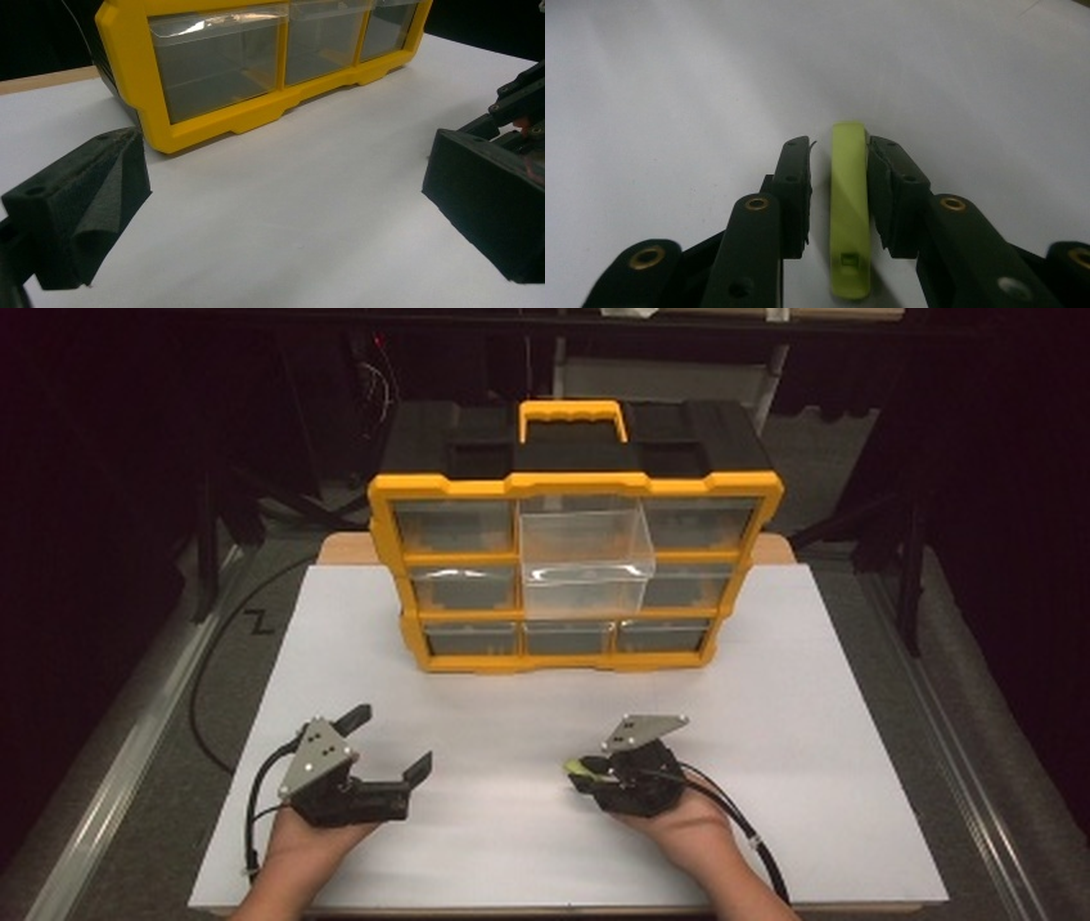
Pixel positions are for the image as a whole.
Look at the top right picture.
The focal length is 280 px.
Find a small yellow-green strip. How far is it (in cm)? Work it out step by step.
Location: (850, 206)
Opposite edges: (830, 210), (868, 210)
Size in the image = 868 - 830 = 38 px
Physical size: about 1.2 cm
Distance from the camera = focal length * physical size / size in the image = 280 * 1.2 / 38 = 8.8 cm
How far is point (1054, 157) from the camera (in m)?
0.11
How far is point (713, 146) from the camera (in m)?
0.13
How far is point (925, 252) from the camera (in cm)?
7.0
